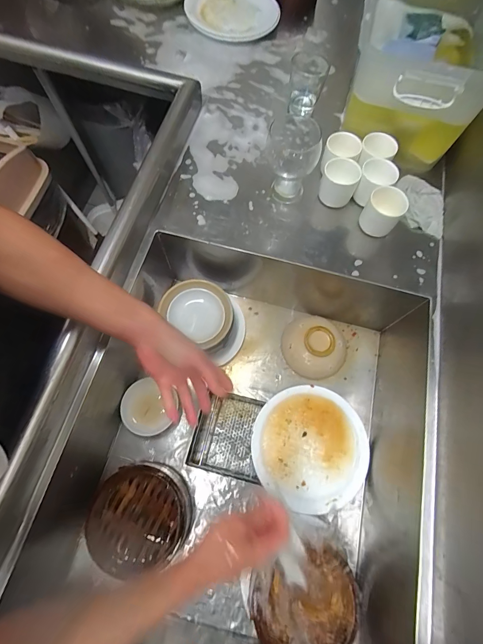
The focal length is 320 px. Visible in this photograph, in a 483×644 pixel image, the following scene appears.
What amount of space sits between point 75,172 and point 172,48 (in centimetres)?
60.8

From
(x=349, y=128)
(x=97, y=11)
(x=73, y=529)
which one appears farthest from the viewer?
(x=97, y=11)

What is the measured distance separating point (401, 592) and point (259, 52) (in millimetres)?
1152

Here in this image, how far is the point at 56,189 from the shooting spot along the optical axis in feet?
3.63

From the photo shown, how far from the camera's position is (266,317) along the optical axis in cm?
74.3

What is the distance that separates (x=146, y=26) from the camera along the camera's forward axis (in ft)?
2.52

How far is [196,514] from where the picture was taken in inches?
24.24

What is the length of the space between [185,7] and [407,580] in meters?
1.32

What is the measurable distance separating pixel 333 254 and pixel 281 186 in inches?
6.45

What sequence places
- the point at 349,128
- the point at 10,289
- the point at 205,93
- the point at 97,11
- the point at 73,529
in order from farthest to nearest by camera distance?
the point at 97,11, the point at 205,93, the point at 349,128, the point at 73,529, the point at 10,289

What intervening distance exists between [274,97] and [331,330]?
0.54 metres

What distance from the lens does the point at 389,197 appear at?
53.0 centimetres

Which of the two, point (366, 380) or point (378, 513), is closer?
point (378, 513)

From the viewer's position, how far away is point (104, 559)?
53.6cm

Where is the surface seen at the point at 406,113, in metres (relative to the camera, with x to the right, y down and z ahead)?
(0.289, -0.366, 0.541)

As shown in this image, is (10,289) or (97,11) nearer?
(10,289)

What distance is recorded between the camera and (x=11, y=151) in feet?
3.18

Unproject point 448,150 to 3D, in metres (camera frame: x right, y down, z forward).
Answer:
(0.402, -0.333, 0.598)

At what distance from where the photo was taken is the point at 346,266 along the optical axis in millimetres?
565

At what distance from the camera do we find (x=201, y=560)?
14.31 inches

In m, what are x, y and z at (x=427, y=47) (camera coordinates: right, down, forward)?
(0.375, -0.553, 0.616)

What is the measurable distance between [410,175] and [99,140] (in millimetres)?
1110

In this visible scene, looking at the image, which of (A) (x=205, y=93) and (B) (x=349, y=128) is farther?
(A) (x=205, y=93)
